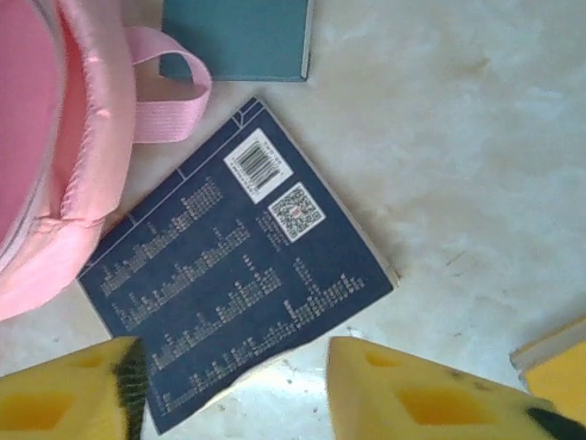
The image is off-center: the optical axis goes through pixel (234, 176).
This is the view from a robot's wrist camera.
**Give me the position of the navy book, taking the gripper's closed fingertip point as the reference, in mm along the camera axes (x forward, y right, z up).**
(191, -2, -30)

